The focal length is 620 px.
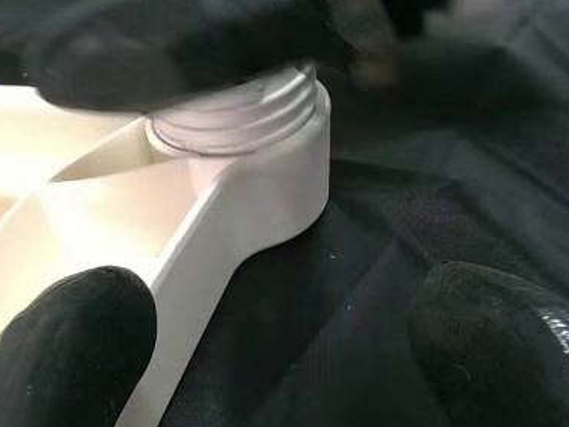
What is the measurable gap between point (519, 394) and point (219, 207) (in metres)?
0.10

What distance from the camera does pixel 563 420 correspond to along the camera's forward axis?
0.06 meters

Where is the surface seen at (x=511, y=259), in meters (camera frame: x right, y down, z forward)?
(0.063, 0.013, 0.179)

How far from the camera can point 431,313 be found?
0.306ft

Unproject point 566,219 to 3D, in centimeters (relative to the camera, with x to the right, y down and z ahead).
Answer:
(8.3, 0.2, 19.1)

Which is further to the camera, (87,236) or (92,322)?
(87,236)

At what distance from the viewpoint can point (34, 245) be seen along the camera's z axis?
0.16 metres

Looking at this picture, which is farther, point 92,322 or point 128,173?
point 128,173

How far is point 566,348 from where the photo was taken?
6.8cm

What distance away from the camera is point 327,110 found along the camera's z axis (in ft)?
0.61

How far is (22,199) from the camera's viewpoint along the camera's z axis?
0.16m

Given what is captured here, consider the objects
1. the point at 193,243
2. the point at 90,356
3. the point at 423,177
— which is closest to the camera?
the point at 90,356

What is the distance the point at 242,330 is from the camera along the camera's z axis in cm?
16.5

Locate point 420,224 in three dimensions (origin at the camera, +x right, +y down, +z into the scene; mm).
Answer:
(40, 3, 191)

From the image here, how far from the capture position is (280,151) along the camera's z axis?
17.1 centimetres

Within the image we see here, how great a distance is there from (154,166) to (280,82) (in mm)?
40

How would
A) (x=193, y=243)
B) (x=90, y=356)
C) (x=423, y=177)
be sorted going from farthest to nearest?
1. (x=423, y=177)
2. (x=193, y=243)
3. (x=90, y=356)

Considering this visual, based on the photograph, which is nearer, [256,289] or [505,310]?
[505,310]

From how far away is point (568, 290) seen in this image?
170mm

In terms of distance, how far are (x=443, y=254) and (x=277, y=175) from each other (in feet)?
0.17

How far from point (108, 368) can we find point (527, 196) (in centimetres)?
15.8

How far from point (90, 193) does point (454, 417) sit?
117 mm

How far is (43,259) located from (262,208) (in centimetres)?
6.3
